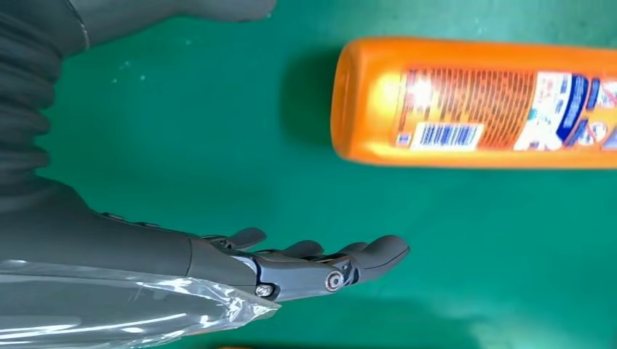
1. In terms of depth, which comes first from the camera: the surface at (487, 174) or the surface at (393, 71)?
The surface at (393, 71) is in front.
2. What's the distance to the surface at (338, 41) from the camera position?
I'd estimate 223 millimetres.
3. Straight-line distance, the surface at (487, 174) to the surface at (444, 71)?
Around 151 millimetres.
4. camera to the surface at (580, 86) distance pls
164 millimetres from the camera.
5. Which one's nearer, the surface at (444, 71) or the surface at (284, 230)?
It's the surface at (444, 71).
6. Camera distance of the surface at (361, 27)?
Close to 221 millimetres.
